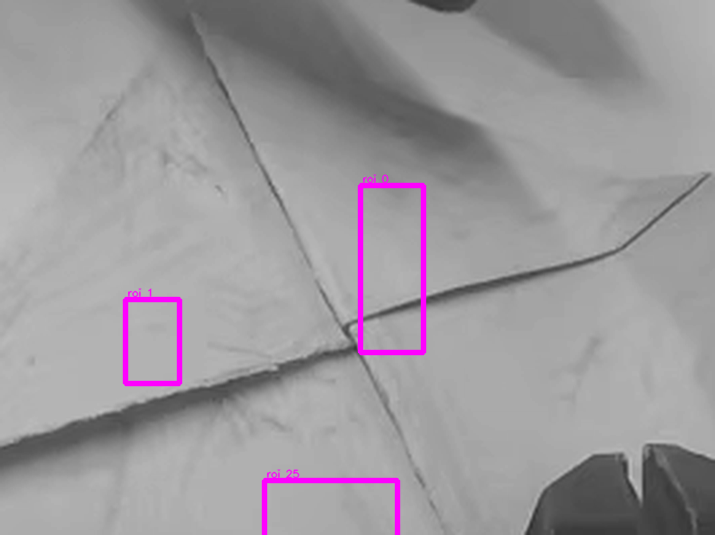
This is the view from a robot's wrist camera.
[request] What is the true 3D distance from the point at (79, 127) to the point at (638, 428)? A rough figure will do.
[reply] 0.07 m.
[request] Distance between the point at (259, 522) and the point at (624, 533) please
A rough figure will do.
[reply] 0.04 m.
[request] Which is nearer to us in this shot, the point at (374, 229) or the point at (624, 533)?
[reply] The point at (624, 533).
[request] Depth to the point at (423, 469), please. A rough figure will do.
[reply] 0.10 m.
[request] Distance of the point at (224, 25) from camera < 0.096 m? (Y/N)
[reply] N.
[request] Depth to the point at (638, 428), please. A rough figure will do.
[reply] 0.11 m.
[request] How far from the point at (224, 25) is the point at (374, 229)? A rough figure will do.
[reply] 0.04 m.
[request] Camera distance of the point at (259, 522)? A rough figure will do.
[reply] 0.10 m.
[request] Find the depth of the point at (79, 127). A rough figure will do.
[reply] 0.13 m.
